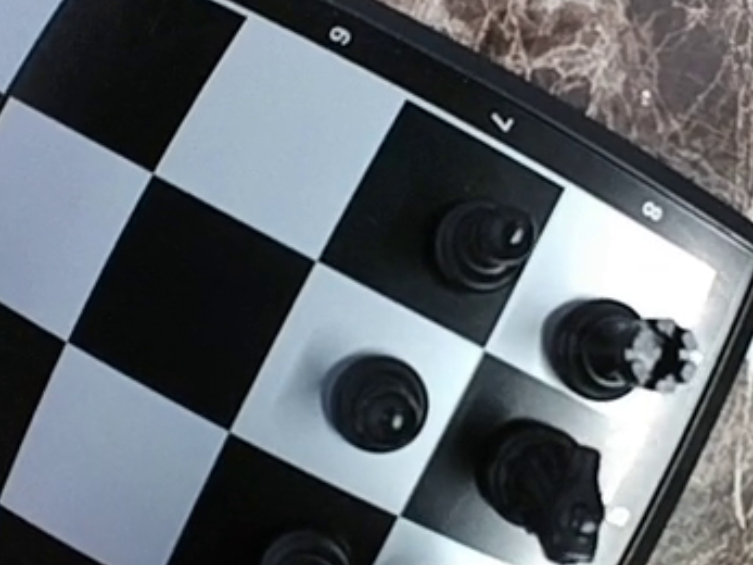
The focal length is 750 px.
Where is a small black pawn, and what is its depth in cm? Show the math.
Position in the image: (376, 394)
Endpoints: (328, 404), (426, 404)
Span in the image = 426 - 328 = 98 px
Real span ≈ 1.6 cm
Depth = focal length * real span / span in the image = 750 * 1.6 / 98 = 12.2 cm
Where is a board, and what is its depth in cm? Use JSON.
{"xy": [116, 170], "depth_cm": 11.5}
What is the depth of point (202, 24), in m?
0.118
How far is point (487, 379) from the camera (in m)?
0.125
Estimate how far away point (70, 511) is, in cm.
11.2
